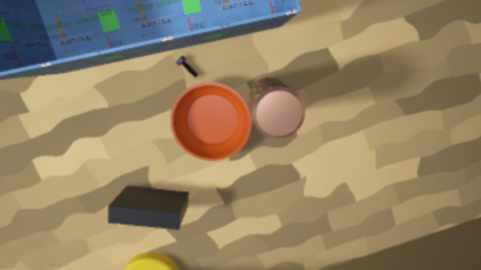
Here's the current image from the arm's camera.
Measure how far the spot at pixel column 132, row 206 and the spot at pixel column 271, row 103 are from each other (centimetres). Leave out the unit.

24

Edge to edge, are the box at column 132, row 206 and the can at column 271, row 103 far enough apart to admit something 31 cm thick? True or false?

False

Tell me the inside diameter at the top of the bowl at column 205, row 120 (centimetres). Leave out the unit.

10

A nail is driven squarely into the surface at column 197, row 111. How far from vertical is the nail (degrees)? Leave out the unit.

1

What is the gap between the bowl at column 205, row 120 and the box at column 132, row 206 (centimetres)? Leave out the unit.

7

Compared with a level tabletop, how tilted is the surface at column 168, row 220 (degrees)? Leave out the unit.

1

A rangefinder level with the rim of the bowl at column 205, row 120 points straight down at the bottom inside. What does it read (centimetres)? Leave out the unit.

2

